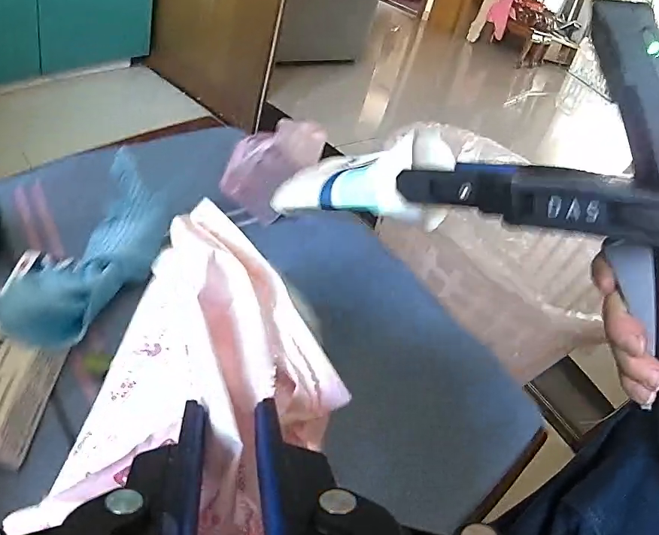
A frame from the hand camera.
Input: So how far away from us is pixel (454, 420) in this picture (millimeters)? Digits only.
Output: 268
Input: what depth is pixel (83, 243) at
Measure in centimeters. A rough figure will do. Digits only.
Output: 28
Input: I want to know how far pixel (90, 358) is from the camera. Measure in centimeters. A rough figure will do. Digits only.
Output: 22
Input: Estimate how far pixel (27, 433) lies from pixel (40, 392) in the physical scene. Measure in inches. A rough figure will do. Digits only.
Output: 1
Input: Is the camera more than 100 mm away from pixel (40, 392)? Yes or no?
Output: Yes
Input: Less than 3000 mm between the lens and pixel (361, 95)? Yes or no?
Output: Yes
